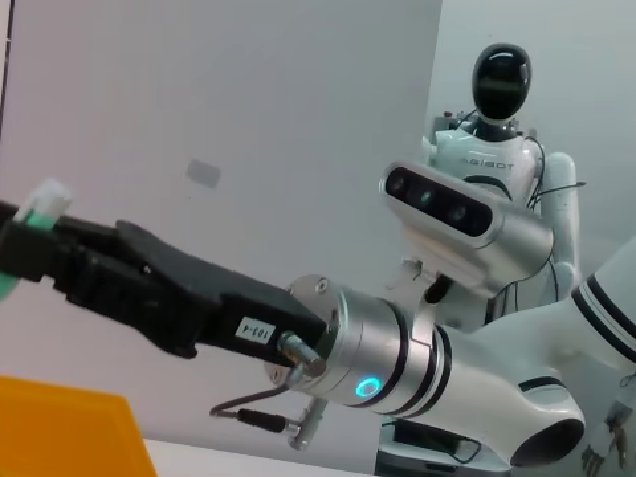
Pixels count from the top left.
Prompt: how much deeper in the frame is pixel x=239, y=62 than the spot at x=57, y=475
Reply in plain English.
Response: Depth-wise, pixel x=239, y=62 exceeds the spot at x=57, y=475 by 271 mm.

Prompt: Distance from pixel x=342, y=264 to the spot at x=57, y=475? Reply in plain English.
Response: The distance of the spot at x=57, y=475 from pixel x=342, y=264 is about 353 mm.

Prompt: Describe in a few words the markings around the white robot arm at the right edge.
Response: Black bands around it

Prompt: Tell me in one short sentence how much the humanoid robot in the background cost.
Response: The photo can't show how much the humanoid robot cost.

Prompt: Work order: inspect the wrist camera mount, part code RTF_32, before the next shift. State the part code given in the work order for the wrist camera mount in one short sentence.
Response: The part code is RTF_32.

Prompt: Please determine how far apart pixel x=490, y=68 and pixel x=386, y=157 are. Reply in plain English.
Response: The estimated distance from pixel x=386, y=157 to pixel x=490, y=68 is 1443 mm.

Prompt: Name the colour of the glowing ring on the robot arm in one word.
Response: Blue

